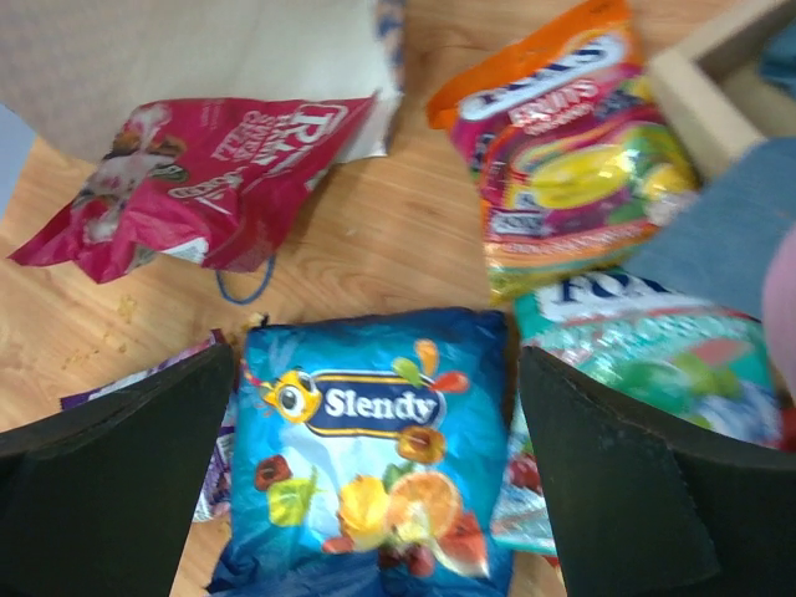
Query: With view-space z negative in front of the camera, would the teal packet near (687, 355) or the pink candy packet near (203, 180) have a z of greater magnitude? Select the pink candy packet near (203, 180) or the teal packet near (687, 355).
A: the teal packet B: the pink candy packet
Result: B: the pink candy packet
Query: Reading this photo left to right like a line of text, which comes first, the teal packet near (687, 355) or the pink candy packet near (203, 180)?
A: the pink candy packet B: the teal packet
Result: A: the pink candy packet
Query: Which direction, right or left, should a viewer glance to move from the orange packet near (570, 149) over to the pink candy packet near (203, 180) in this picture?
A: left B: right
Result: A: left
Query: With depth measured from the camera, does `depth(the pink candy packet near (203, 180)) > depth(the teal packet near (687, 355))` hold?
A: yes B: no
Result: A: yes
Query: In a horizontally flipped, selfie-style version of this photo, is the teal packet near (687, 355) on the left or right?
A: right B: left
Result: B: left
